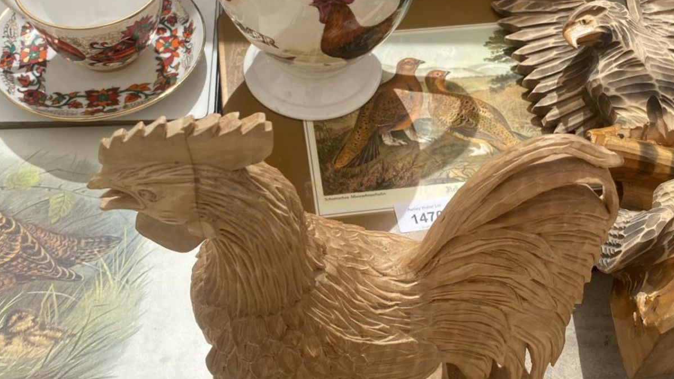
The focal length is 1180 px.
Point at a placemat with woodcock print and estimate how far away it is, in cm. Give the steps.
Position in the image: (399, 155)
Opposite edges: (271, 155), (518, 90)
Size in pixels = √((518 − 271)² + (155 − 90)²) = 255 px
True size ≈ 17.3 cm
Distance from the camera = focal length × true size ÷ size in pixels = 1180 × 17.3 ÷ 255 = 80.1 cm
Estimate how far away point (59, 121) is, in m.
0.786
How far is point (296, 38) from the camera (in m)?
0.726
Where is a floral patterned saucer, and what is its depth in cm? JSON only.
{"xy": [74, 81], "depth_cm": 78.0}
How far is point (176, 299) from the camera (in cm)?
71.7
